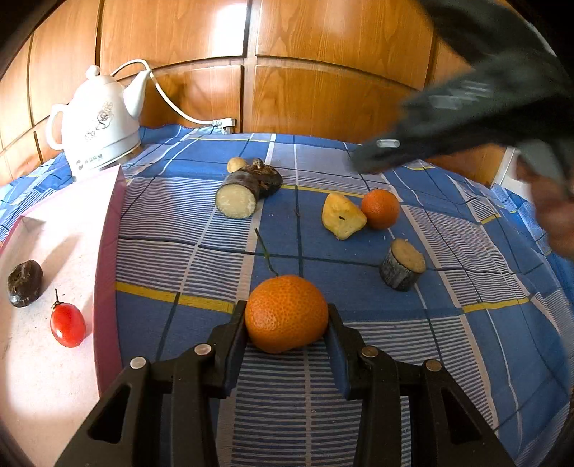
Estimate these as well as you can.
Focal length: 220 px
**In this image, is the orange at <286, 313> narrower than 8.6 cm?**
yes

**What distance is the pink tray at <108, 287> from the camera at?**
10.1 cm

